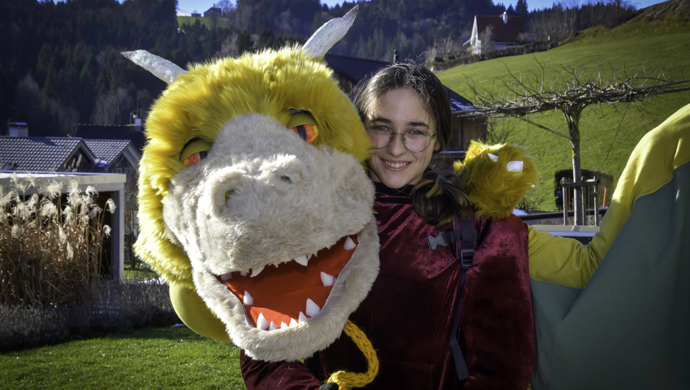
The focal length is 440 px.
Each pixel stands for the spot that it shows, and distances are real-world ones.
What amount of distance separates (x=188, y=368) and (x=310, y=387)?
331 cm

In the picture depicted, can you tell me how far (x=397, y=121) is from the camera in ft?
5.13

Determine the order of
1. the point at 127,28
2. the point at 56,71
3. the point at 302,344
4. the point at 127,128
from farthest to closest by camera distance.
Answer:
the point at 127,28, the point at 56,71, the point at 127,128, the point at 302,344

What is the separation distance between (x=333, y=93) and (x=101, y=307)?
5.59 m

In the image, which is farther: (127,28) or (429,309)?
(127,28)

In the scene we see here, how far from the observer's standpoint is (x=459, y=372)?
1320 millimetres

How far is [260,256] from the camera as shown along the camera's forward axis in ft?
3.24

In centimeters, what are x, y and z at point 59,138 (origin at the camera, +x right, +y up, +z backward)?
(-1406, 278, -2153)

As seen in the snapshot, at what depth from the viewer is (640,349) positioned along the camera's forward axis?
1302 millimetres

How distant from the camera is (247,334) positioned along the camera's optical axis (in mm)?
1053

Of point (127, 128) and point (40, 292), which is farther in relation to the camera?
point (127, 128)

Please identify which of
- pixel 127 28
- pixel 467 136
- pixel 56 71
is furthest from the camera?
pixel 127 28

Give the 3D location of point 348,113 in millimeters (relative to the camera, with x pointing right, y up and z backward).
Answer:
(11, 243, -1300)

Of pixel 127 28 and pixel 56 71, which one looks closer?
pixel 56 71

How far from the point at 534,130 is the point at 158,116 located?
87.3 feet

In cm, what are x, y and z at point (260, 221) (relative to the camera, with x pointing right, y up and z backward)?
(-19, -6, -98)

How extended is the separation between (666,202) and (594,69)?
18.1 m

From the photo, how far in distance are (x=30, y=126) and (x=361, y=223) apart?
5169 centimetres

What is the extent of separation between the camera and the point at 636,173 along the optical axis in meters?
1.33

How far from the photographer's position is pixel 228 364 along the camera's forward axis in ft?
13.9

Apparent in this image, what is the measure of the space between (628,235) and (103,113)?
53337 millimetres

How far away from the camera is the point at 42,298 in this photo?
5203mm

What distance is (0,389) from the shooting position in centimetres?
365
